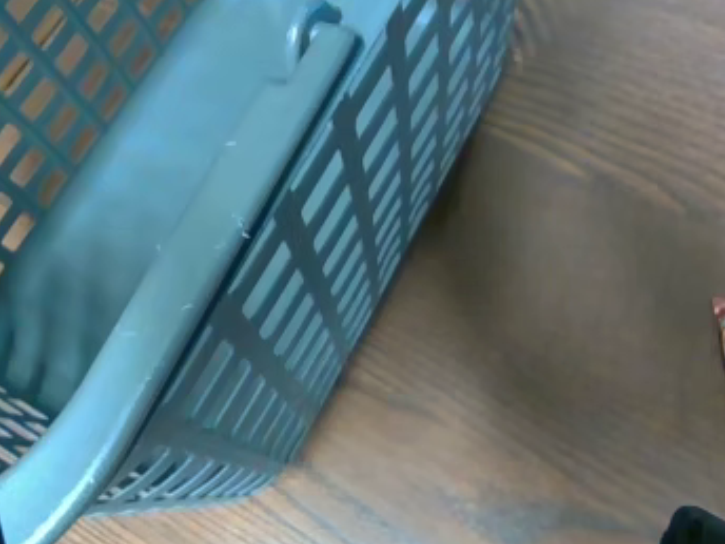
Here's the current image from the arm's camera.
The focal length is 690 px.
- For this image, determine the depth of the grey basket @ column 175, row 323.
- Its depth is about 13.9 centimeters.
- I want the one farther from the camera, pixel column 519, row 28 or pixel column 388, row 152.
- Pixel column 519, row 28 is further away.
- is pixel column 182, row 327 closer than 5.8 centimeters to the camera
- no
- For this image, determine the depth of pixel column 371, row 338.
- Looks like 41.7 centimeters.
